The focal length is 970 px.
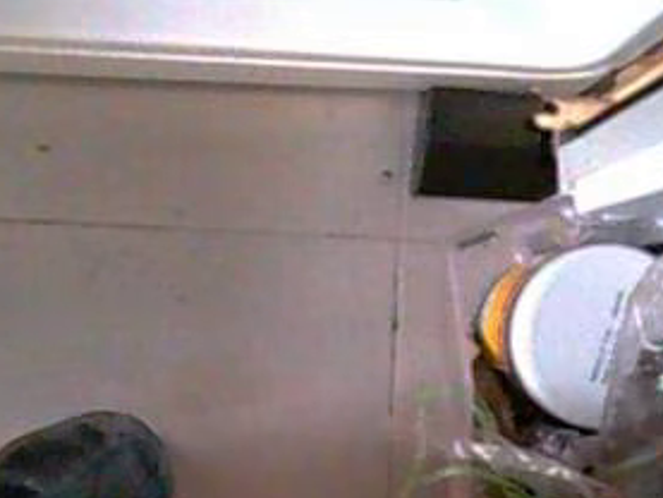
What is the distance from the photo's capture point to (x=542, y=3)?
1.726 ft

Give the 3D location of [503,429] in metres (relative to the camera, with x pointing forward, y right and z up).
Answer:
(0.407, 0.074, -0.078)

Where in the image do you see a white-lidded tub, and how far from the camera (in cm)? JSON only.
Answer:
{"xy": [580, 333], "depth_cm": 35.6}

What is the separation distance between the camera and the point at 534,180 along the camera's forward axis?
60.4cm

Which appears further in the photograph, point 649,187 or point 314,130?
point 314,130

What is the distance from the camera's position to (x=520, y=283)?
0.393 metres

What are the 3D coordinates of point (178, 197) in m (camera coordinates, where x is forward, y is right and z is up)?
(0.624, -0.095, 0.030)

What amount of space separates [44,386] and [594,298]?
391mm

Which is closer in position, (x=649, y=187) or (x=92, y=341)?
(x=649, y=187)

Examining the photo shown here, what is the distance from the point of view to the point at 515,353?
0.370m

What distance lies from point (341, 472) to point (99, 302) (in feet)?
0.620

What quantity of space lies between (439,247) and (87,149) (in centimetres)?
22.8

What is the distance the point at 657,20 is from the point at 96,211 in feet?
1.163

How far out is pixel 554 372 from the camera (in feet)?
1.181

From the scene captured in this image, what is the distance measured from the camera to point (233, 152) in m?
0.625

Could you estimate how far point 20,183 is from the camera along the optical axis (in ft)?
2.031

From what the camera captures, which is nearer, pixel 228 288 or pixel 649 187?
pixel 649 187

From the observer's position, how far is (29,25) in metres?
0.532
